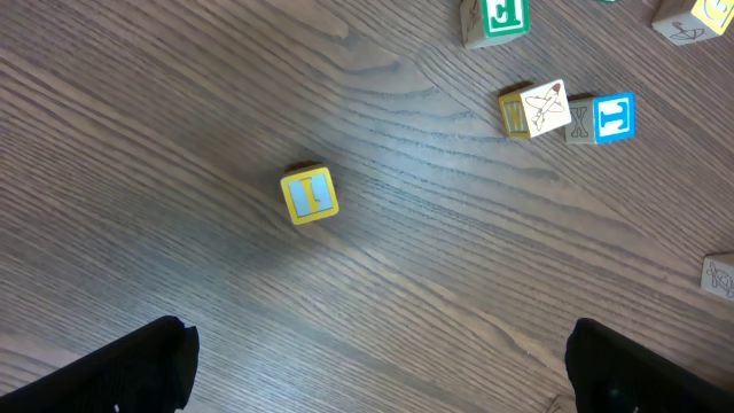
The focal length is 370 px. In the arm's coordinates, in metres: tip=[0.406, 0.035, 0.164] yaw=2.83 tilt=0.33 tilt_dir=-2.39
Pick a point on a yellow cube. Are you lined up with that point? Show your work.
Yellow cube: pixel (310, 196)
Spot straight below the gripper: (328, 215)
Offset right in the image ≈ -0.013 m
Offset up in the image ≈ 0.018 m
Image right, in the arm's axes = (cos(yaw), sin(yaw)) = (cos(2.83), sin(2.83)) = (-0.952, 0.307)
Image up, in the arm's axes = (-sin(yaw), cos(yaw)) = (-0.307, -0.952)
Move = offset right * image right + offset up * image up = -0.013 * (-0.952, 0.307) + 0.018 * (-0.307, -0.952) = (0.007, -0.021) m
Goal = tip + move = (0.406, 0.035) + (0.007, -0.021) = (0.413, 0.014) m
Distance to move = sqrt(0.007^2 + (-0.021)^2) = 0.022 m
Lined up (within 0.02 m)? 0.022 >= 0.02, so no
